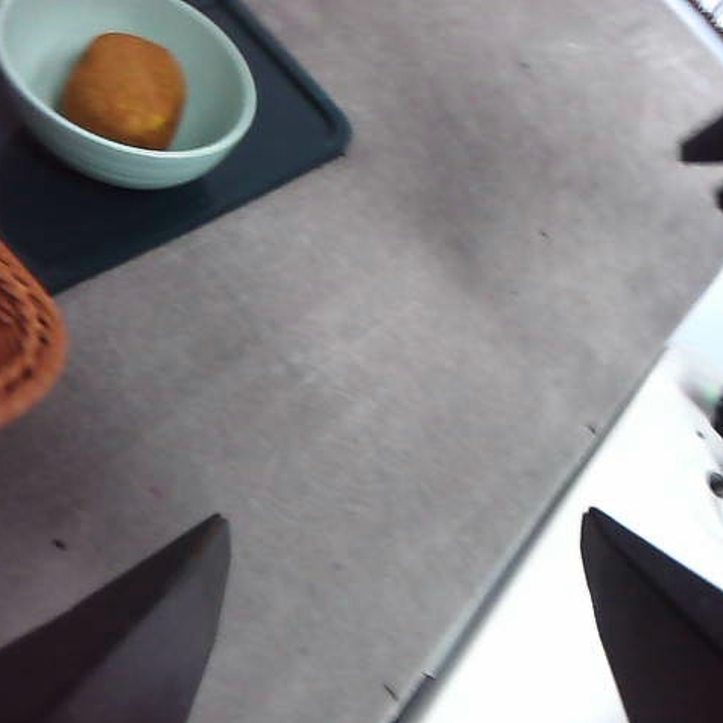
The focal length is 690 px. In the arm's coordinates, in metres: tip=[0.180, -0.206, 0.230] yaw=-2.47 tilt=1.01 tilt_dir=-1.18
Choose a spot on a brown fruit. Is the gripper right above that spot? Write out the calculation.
Brown fruit: at (123, 91)
Where the gripper would land: (200, 701)
Gap right in the picture ≈ -0.093 m
Gap up in the picture ≈ 0.263 m
Picture right, in the arm's axes = (cos(yaw), sin(yaw)) = (cos(-2.47), sin(-2.47)) = (-0.783, -0.622)
Picture up, in the arm's axes = (-sin(yaw), cos(yaw)) = (0.622, -0.783)
Move = gap right × picture right + gap up × picture up = -0.093 × (-0.783, -0.622) + 0.263 × (0.622, -0.783) = (0.236, -0.148) m
New position = tip + move = (0.180, -0.206) + (0.236, -0.148) = (0.416, -0.354) m
Length of the move = √(0.236² + (-0.148)²) = 0.279 m
Lined up (within 0.02 m)? 0.279 ≥ 0.02, so no
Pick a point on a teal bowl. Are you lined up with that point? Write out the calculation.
Teal bowl: at (222, 137)
Where the gripper would land: (200, 701)
Gap right in the picture ≈ -0.042 m (measured in the arm's xy plane; from this camera angle, the point appears right of the landing spot)
Gap up in the picture ≈ 0.263 m
Picture right, in the arm's axes = (cos(yaw), sin(yaw)) = (cos(-2.47), sin(-2.47)) = (-0.783, -0.622)
Picture up, in the arm's axes = (-sin(yaw), cos(yaw)) = (0.622, -0.783)
Move = gap right × picture right + gap up × picture up = -0.042 × (-0.783, -0.622) + 0.263 × (0.622, -0.783) = (0.196, -0.180) m
New position = tip + move = (0.180, -0.206) + (0.196, -0.180) = (0.376, -0.386) m
Length of the move = √(0.196² + (-0.180)²) = 0.266 m
Lined up (within 0.02 m)? 0.266 ≥ 0.02, so no
